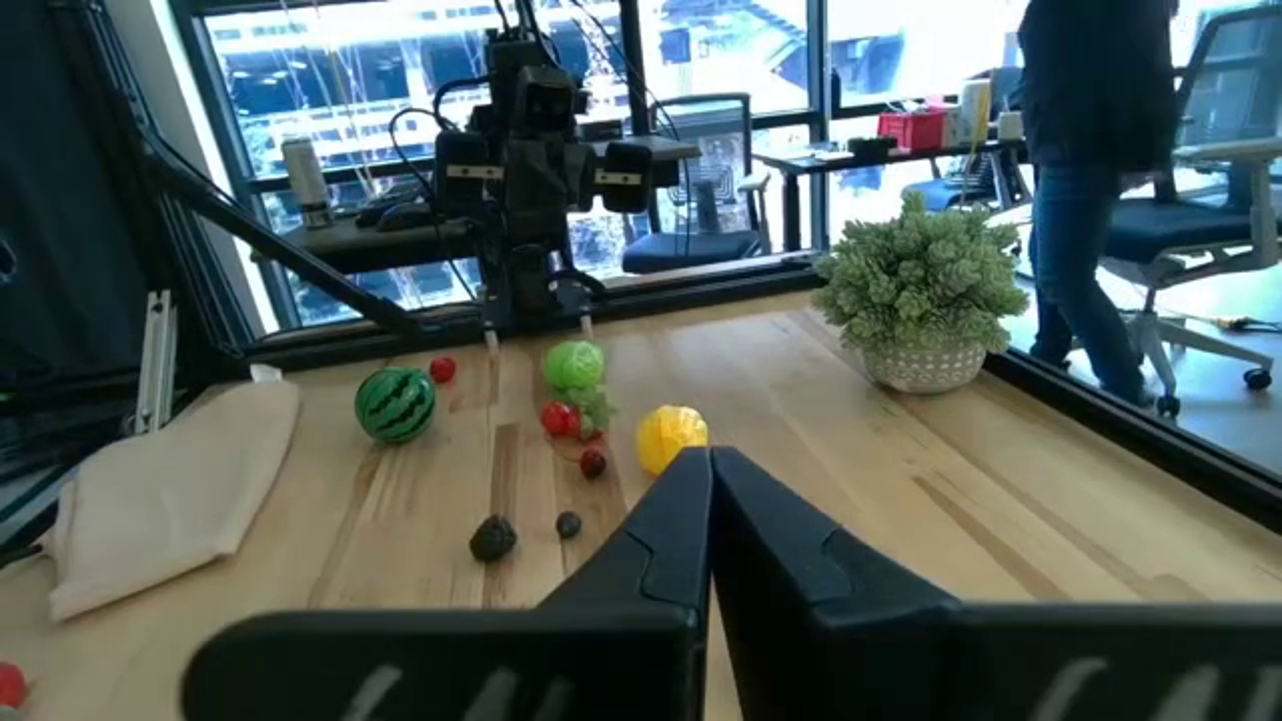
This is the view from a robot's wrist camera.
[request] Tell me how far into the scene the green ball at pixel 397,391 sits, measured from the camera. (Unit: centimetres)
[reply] 51.3 centimetres
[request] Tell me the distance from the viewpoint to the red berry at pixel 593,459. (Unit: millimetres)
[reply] 445 millimetres
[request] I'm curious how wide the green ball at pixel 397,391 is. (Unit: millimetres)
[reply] 59 millimetres
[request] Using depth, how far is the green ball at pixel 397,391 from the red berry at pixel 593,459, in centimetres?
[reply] 18.0 centimetres
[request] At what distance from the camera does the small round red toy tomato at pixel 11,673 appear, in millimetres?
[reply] 306 millimetres
